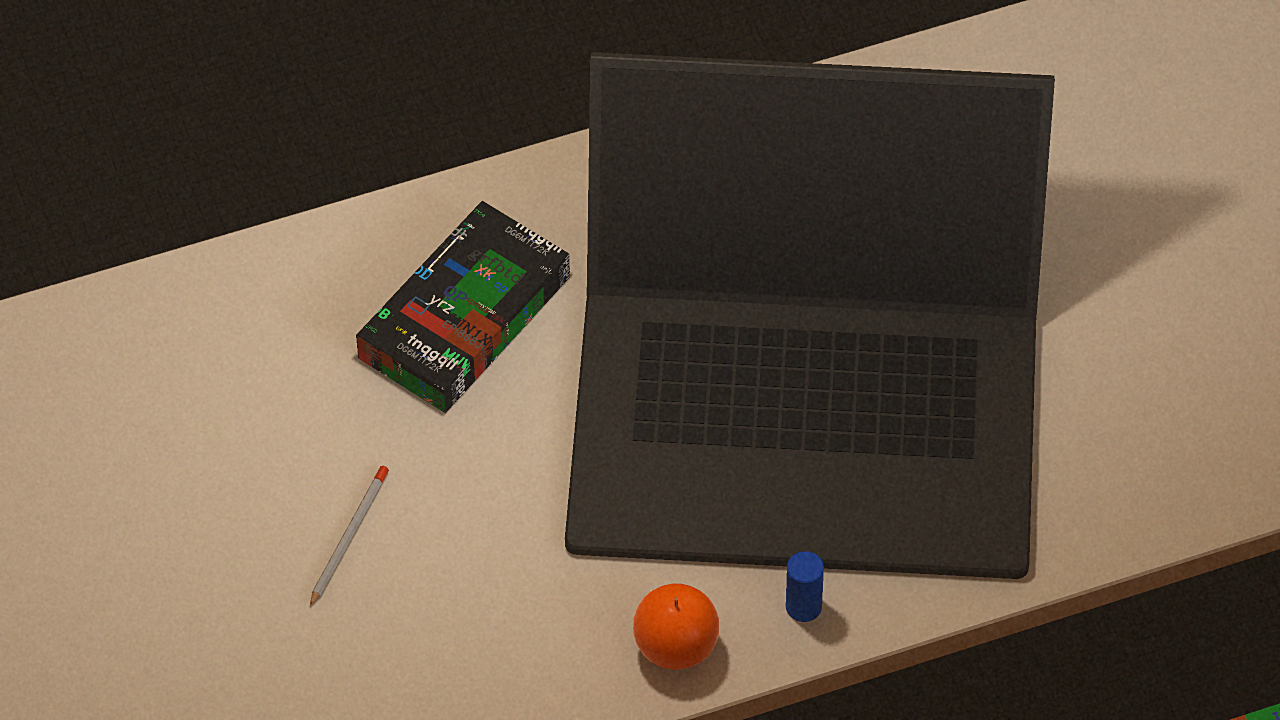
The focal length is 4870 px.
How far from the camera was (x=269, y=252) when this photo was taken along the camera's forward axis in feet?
12.751

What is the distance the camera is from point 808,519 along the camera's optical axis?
372.8 centimetres

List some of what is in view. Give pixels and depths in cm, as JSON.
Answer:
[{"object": "laptop", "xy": [810, 314], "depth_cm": 383.5}, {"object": "pencil", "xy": [349, 533], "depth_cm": 373.0}]

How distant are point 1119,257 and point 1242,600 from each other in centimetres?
72.9

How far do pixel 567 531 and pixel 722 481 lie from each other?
0.417 feet

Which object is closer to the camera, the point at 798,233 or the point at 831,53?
the point at 798,233

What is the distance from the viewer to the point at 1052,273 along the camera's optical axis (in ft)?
12.695

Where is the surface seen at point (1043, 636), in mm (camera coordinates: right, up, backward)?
(372, -255, -4496)

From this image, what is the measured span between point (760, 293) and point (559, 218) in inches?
7.23

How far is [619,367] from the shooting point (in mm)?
3808

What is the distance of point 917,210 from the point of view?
3.782 m

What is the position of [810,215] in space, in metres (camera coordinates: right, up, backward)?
(0.133, 0.112, -3.791)

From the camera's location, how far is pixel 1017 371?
12.477 ft

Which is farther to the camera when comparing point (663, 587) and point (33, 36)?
point (33, 36)

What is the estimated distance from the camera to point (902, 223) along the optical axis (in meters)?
3.790

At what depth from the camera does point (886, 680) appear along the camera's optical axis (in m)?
4.471

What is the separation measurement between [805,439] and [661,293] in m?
0.175
